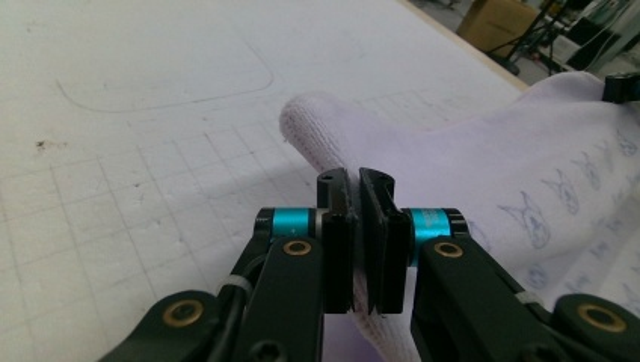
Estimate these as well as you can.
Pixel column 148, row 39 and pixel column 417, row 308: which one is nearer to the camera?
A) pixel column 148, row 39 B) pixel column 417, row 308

B

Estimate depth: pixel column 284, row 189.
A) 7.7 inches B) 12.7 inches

A

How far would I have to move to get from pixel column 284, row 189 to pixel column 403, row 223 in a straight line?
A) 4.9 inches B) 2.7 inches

A

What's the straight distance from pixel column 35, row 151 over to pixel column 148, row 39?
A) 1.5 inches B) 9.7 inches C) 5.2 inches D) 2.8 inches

C

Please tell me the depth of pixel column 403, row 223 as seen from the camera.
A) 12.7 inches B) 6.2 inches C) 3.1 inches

C

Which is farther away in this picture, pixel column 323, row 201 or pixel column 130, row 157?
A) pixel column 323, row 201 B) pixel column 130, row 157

B

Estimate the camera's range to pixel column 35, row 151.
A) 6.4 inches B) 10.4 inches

A

